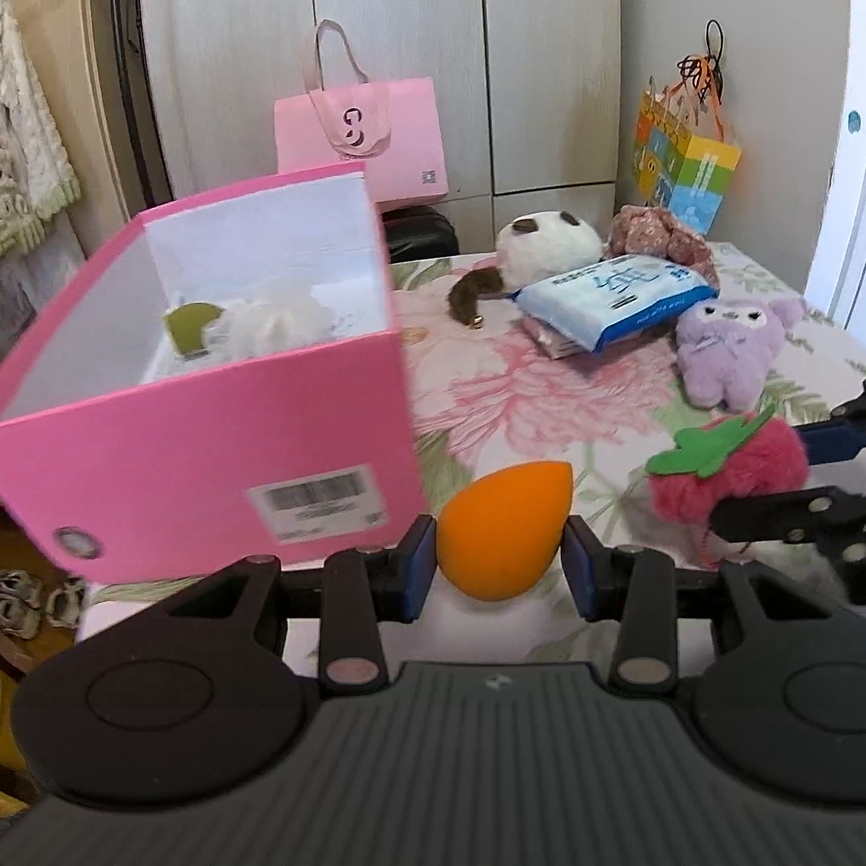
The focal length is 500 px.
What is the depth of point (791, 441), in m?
0.169
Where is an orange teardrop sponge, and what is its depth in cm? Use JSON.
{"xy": [501, 527], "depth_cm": 14.3}
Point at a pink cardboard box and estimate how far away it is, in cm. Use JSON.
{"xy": [131, 476], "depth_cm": 14.9}
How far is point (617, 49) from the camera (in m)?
0.920
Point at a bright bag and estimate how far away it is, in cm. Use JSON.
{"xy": [387, 124], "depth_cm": 79.3}
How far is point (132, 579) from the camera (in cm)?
18.6
